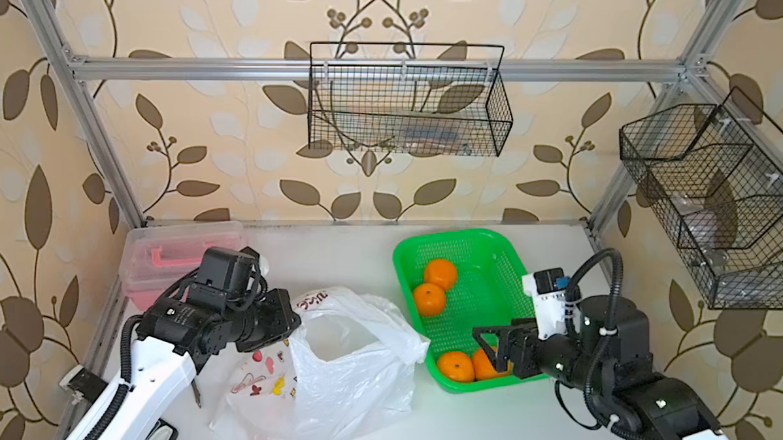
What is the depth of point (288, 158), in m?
1.116
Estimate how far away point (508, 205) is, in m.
1.223
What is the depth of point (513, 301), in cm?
103.1
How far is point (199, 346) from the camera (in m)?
0.524
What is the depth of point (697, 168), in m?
0.884
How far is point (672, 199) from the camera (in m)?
0.840
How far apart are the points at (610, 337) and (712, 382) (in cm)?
53.8
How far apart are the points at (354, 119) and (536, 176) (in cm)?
45.4
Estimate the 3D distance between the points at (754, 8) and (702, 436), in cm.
77.1
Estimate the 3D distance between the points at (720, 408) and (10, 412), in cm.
123.7
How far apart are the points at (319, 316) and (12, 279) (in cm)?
52.2
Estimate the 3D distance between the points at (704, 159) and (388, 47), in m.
0.609
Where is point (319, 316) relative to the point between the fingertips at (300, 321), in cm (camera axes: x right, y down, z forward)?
3.1, -0.8, -1.2
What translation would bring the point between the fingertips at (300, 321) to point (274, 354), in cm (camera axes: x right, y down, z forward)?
-4.9, 6.5, 6.4
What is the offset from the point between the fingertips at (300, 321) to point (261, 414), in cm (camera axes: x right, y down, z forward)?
-7.0, 16.2, 4.3
